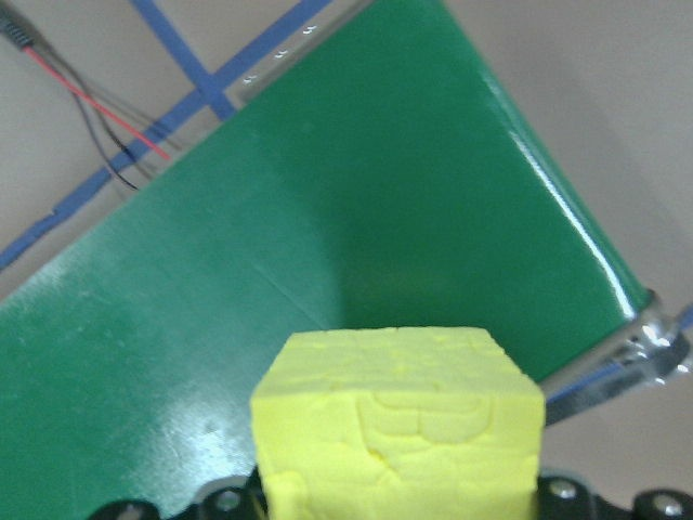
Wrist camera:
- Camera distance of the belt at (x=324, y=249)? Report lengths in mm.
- Maybe 191 millimeters.
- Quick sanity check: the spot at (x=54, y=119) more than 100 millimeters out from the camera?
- yes
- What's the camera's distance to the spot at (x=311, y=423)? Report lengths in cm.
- About 10.9 centimeters from the camera.
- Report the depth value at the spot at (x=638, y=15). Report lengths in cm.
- The depth is 23.8 centimeters.
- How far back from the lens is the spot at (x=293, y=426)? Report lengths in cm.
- It's about 10.9 centimeters away.
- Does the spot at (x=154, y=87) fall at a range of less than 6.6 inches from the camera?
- no
